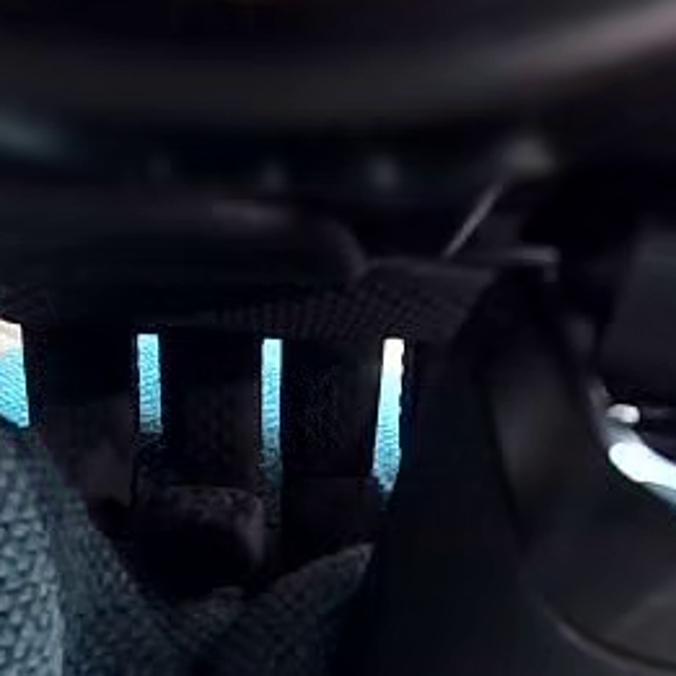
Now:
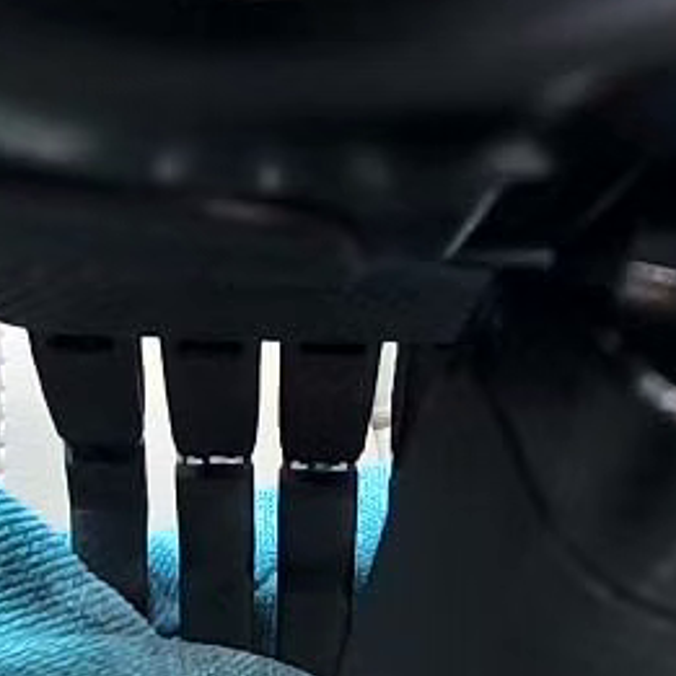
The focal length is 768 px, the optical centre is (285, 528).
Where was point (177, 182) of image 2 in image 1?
on the gripper
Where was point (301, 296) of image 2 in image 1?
on the gripper
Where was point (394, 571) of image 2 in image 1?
on the gripper
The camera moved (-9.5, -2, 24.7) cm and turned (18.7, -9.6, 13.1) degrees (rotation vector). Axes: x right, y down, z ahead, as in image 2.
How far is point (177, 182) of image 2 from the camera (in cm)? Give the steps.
In image 1: it moves with the camera, so can't triangulate
Depth: about 5.1 cm
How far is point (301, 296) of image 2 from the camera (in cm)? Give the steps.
In image 1: it moves with the camera, so can't triangulate
Depth: about 6.8 cm
